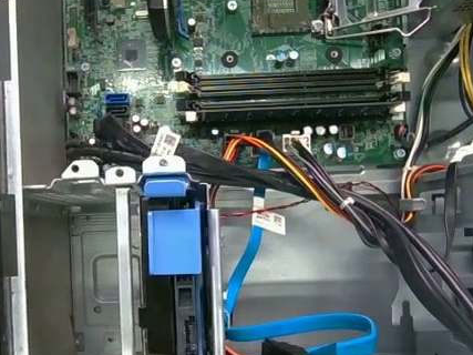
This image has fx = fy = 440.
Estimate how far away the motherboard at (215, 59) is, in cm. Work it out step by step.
Real span ≈ 24.6 cm
Edge pixels: (65, 59), (403, 59)
Apparent span = 403 - 65 = 338 px
Distance = focal length * real span / apparent span = 440 * 24.6 / 338 = 32.0 cm
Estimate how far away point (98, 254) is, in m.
0.34
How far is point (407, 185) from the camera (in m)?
0.29
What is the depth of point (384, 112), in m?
0.31
